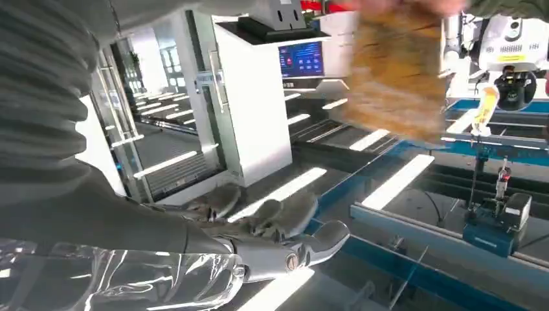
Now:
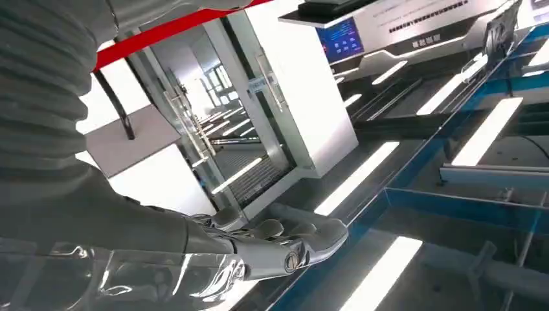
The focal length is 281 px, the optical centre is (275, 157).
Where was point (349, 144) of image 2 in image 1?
[283, 159]
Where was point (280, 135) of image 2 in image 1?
[217, 134]
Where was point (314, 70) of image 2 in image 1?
[265, 81]
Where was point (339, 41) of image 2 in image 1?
[304, 58]
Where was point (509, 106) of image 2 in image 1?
[422, 162]
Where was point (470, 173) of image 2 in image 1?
[374, 216]
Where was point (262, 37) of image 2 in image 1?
[219, 34]
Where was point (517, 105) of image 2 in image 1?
[428, 163]
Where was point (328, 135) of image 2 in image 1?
[264, 147]
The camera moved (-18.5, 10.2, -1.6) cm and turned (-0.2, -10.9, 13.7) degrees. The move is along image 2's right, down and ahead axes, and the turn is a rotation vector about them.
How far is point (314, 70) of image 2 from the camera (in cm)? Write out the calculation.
In image 1: (265, 81)
Lens distortion: small
With the camera's turn undone = (265, 81) rotated by (0.2, 10.9, -13.7) degrees = (300, 78)
Shift in x = 300 - 314 = -14 px
Pixels from centre = 300 - 275 = 25 px
Depth = (focal length · move right - pixels from centre · move ahead) / shift = (281 · (-18.5) - 25 · (-1.6)) / (-14) = (-5198.5 - (-40)) / (-14) = -5158.5 / (-14) = 368.5 cm
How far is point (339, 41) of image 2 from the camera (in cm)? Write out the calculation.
In image 1: (304, 58)
Lens distortion: small
With the camera's turn undone = (304, 58) rotated by (0.2, 10.9, -13.7) degrees = (334, 43)
Shift in x = 334 - 339 = -5 px, too small to triangulate
Estimated depth ≈ 821.0 cm
